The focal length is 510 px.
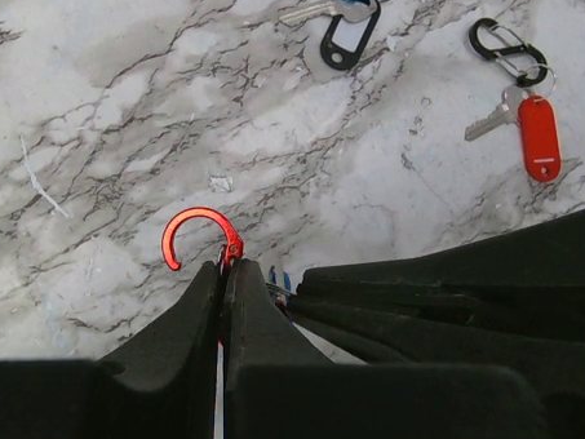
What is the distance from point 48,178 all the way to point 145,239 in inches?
2.02

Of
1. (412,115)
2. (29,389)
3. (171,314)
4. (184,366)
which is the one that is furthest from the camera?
(412,115)

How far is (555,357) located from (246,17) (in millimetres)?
223

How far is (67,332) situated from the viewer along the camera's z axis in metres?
0.22

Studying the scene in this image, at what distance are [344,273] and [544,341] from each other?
0.05 metres

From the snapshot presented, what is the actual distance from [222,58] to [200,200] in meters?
0.07

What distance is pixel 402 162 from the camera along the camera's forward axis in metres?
0.27

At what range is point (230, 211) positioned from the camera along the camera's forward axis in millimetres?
242

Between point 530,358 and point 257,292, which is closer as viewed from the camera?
point 530,358

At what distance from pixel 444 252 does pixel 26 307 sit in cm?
18.4

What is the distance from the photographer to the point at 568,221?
0.09 m

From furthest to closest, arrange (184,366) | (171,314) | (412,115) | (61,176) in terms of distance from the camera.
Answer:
1. (412,115)
2. (61,176)
3. (171,314)
4. (184,366)

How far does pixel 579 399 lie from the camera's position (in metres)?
0.07

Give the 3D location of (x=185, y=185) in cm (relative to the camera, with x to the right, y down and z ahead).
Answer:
(-5.1, -1.6, 23.7)

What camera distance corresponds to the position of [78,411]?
0.03m

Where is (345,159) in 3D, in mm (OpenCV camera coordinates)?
(27, -31, 261)

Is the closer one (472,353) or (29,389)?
(29,389)

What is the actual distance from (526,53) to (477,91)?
41mm

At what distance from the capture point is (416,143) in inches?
10.78

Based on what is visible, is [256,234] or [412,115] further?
[412,115]

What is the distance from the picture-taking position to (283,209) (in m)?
0.25

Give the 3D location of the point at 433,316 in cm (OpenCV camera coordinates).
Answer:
(2.8, 1.9, 10.4)

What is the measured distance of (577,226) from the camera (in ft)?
0.29
